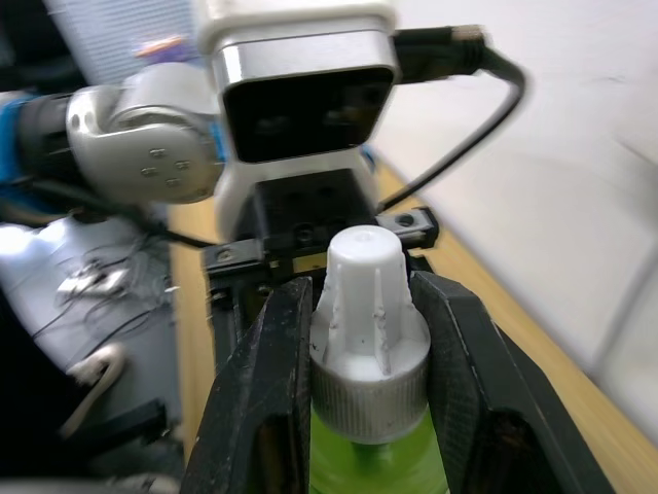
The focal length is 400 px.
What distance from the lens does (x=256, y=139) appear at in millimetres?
113

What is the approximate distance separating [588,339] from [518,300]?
0.06 metres

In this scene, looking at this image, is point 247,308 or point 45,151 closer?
point 247,308

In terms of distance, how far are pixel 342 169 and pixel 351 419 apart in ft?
0.30

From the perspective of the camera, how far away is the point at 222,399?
0.06 m

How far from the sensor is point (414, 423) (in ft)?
0.27

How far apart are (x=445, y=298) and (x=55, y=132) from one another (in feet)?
0.61

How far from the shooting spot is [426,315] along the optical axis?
8.5 cm

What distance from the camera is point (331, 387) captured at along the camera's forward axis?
78mm

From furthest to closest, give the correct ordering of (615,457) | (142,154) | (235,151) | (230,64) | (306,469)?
1. (615,457)
2. (142,154)
3. (235,151)
4. (230,64)
5. (306,469)

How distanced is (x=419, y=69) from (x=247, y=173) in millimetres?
67

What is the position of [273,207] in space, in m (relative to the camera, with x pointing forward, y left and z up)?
(0.136, 0.019, 0.014)

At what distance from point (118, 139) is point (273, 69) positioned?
0.382 feet

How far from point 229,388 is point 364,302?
0.095 ft

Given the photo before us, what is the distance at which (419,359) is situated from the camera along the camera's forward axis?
0.08 meters

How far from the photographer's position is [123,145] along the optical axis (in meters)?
0.17

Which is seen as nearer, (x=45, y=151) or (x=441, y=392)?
(x=441, y=392)

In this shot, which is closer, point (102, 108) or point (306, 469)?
point (306, 469)

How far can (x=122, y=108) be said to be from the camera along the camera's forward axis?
18.0 centimetres

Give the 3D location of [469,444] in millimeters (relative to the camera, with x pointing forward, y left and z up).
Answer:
(63, -22, -31)

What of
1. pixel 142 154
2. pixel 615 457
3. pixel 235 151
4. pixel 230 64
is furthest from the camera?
pixel 615 457

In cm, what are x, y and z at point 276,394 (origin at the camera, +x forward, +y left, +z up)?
(6.0, 0.8, -2.2)

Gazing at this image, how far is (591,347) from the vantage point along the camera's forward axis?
29.4 cm
